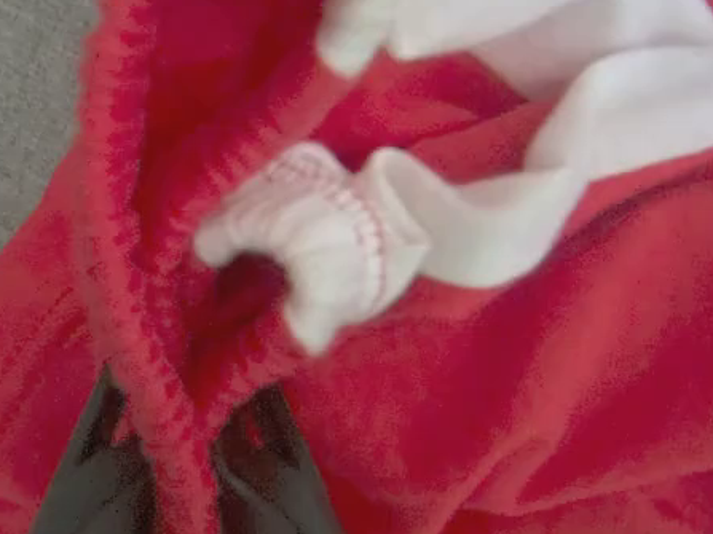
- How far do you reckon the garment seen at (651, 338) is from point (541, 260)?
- 0.9 in.
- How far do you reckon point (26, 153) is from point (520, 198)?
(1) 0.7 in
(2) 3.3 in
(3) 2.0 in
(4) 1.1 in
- (2)
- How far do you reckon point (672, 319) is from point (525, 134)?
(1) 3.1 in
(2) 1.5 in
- (2)
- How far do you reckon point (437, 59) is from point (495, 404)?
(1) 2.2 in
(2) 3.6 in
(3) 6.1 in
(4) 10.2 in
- (1)
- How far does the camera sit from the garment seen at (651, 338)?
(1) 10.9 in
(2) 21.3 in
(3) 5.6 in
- (3)
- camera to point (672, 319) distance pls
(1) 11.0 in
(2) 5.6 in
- (2)
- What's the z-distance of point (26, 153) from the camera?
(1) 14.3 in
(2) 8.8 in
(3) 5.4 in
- (3)
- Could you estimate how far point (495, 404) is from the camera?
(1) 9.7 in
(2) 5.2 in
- (2)
